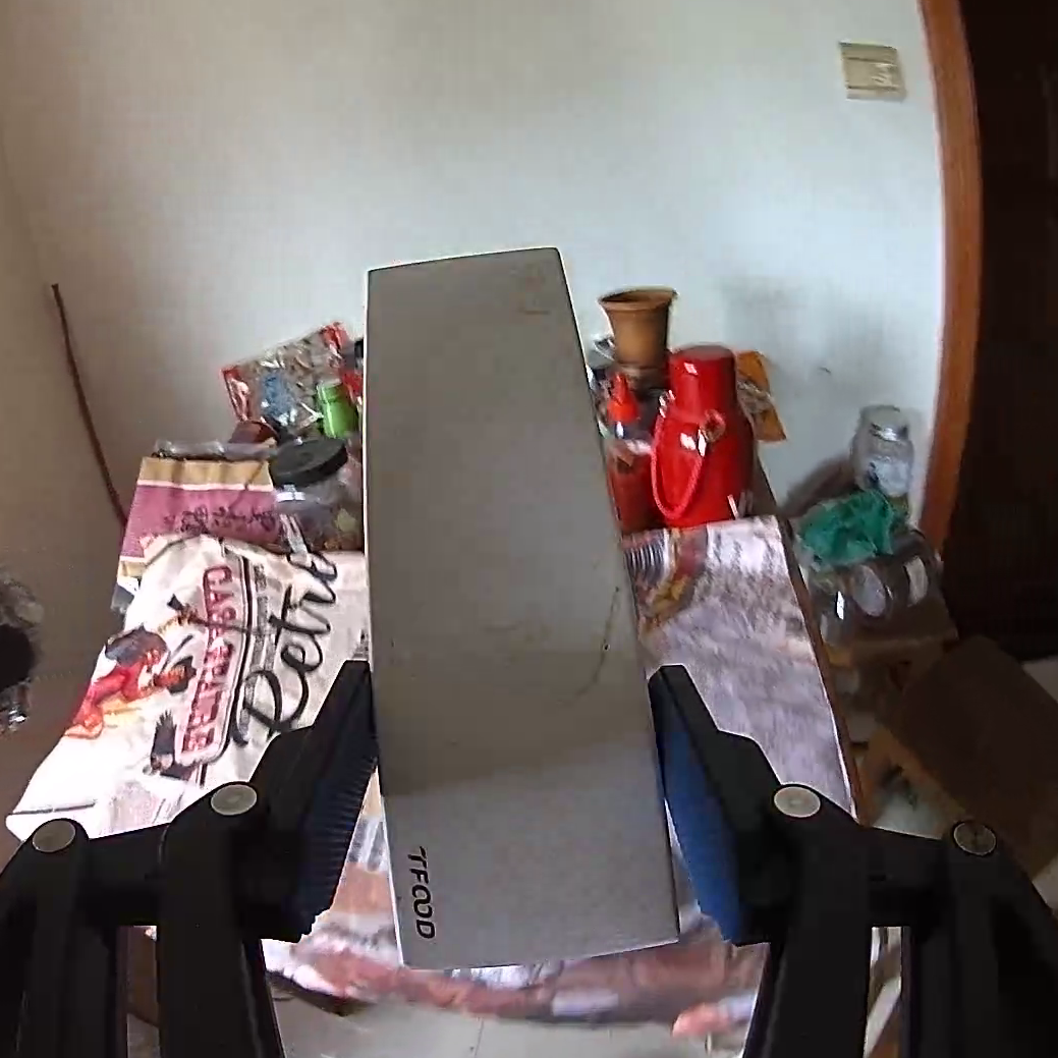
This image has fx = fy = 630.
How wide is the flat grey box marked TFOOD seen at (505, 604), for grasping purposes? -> 4.7 centimetres
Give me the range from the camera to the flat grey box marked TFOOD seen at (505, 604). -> 11.1 centimetres
